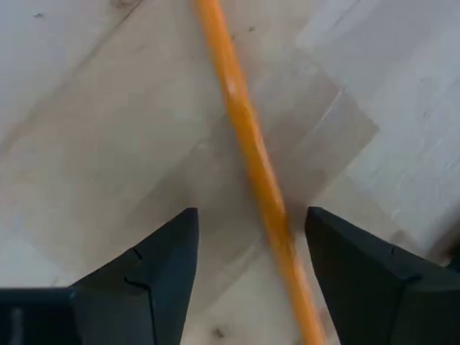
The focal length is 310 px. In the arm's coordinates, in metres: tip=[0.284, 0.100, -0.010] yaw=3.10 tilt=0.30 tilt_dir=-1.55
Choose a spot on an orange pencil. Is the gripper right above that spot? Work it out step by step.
Orange pencil: pixel (246, 134)
Going straight down, the gripper lands at: (260, 225)
Gap right in the image ≈ -0.005 m
Gap up in the image ≈ 0.032 m
Image right, in the arm's axes = (cos(yaw), sin(yaw)) = (cos(3.10), sin(3.10)) = (-0.999, 0.042)
Image up, in the arm's axes = (-sin(yaw), cos(yaw)) = (-0.042, -0.999)
Move = gap right × image right + gap up × image up = -0.005 × (-0.999, 0.042) + 0.032 × (-0.042, -0.999) = (0.004, -0.032) m
New position = tip + move = (0.284, 0.100) + (0.004, -0.032) = (0.288, 0.068) m
Length of the move = √(0.004² + (-0.032)²) = 0.032 m
Lined up (within 0.02 m)? 0.032 ≥ 0.02, so no
